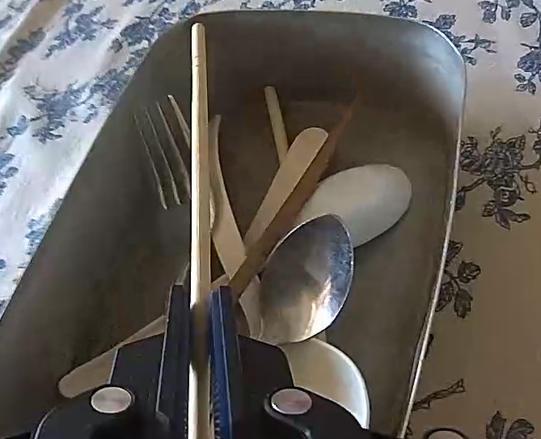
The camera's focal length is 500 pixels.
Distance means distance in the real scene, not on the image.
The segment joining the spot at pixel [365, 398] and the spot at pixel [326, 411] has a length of 5.3 cm.
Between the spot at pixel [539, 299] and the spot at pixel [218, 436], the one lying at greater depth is the spot at pixel [539, 299].
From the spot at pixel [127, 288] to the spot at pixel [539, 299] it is 15.9 cm.
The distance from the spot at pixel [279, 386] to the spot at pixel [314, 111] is 15.2 cm.
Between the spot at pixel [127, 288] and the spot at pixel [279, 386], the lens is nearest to the spot at pixel [279, 386].
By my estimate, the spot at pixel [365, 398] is 13.1 cm from the camera.
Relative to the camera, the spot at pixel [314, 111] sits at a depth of 22.0 cm.
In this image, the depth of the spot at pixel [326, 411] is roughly 8.3 cm.
